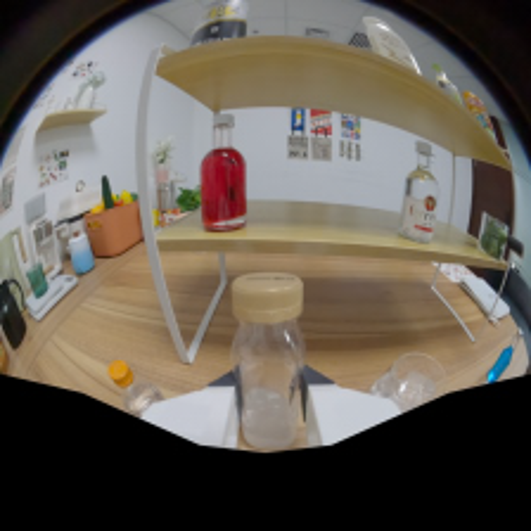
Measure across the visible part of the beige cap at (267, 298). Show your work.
Actual size ≈ 3.1 cm
Edge pixels: (233, 298), (302, 298)
Apparent size = 302 − 233 = 69 px
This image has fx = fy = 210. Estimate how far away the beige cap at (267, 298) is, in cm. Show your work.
Distance from the camera = focal length × actual size / apparent size = 210 × 3.1 / 69 = 9.4 cm
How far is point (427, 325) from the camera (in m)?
0.263
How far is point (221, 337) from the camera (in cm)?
26.9
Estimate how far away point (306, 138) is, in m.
1.618
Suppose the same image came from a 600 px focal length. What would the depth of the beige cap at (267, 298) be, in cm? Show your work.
Distance from the camera = focal length × actual size / apparent size = 600 × 3.1 / 69 = 27.0 cm
